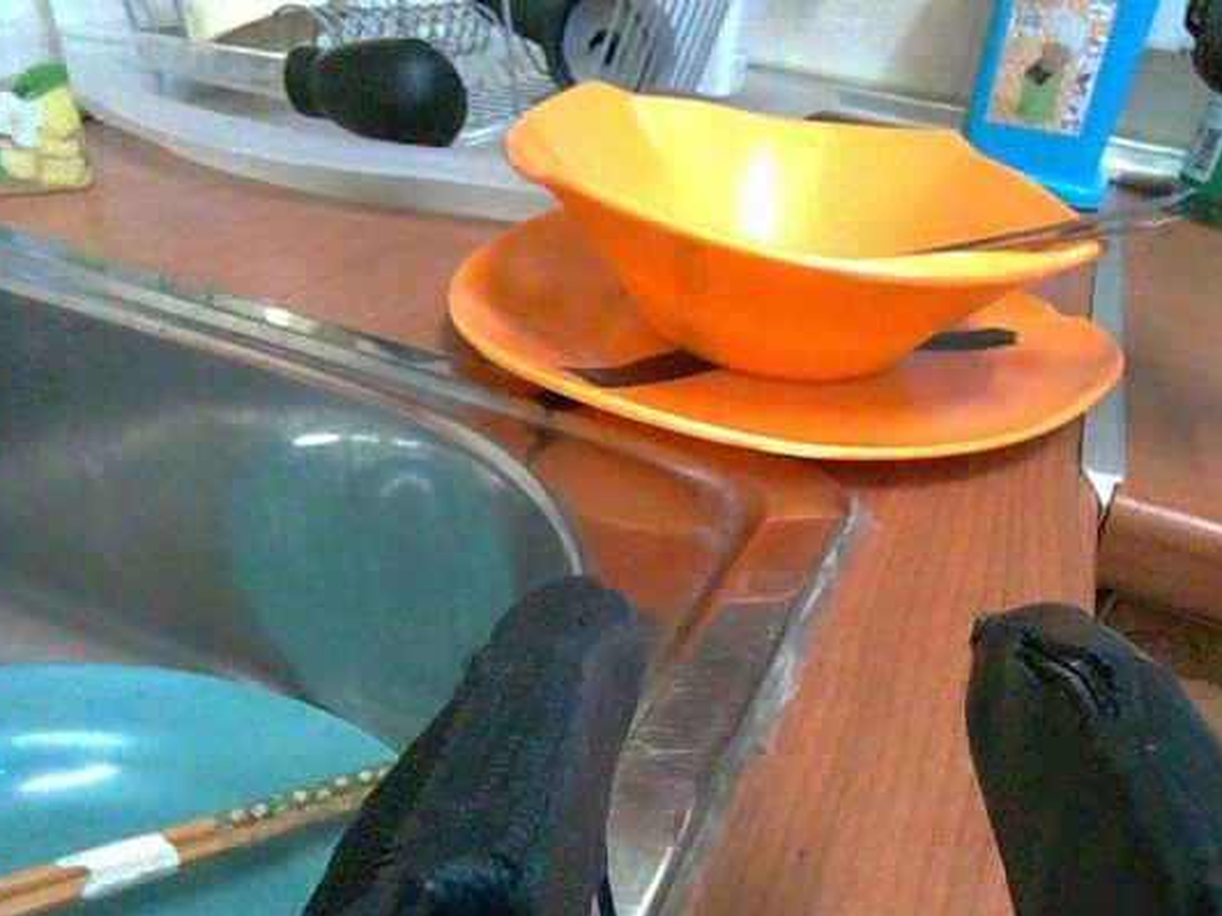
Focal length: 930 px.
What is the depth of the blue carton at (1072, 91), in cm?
57.5
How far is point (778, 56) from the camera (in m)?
0.752
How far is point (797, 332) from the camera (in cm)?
26.4
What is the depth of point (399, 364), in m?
0.275
